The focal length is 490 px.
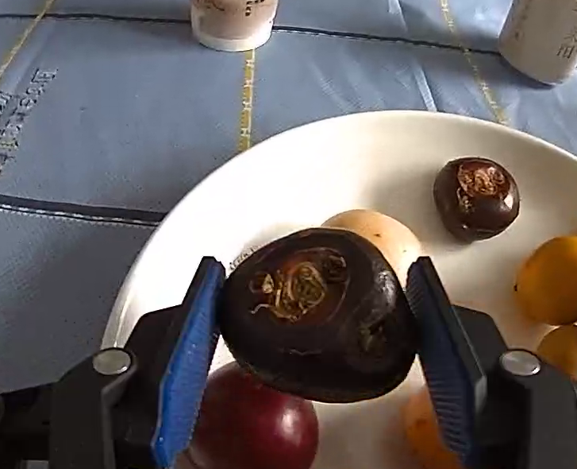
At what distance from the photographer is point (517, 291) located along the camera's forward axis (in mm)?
186

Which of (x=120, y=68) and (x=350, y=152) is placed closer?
(x=350, y=152)

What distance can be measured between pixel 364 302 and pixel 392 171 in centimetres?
12.1

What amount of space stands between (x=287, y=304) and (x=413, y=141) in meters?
0.133

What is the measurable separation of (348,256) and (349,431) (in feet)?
0.254

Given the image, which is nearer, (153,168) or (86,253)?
(86,253)

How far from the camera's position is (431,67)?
30.5cm

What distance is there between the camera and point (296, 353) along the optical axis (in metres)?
0.102

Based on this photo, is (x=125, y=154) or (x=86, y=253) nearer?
(x=86, y=253)

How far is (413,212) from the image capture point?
21.3 centimetres

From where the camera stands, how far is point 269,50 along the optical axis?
0.293 metres

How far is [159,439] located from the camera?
0.072 meters

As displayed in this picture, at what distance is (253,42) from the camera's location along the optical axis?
0.288 m

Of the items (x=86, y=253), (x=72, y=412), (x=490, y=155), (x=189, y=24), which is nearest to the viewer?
(x=72, y=412)

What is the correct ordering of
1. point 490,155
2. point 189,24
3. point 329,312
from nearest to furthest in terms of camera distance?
point 329,312 < point 490,155 < point 189,24

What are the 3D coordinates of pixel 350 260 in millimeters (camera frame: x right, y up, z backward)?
(14, -6, -112)

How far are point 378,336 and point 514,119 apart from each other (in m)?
0.237

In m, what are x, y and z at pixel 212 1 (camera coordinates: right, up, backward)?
(-0.046, 0.133, -0.258)

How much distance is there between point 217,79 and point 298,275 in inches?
7.51

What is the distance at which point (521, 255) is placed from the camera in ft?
0.681

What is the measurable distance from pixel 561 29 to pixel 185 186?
0.263m

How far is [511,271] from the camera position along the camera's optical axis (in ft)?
0.663

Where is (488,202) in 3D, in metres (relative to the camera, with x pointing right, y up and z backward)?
(0.085, 0.012, -0.196)
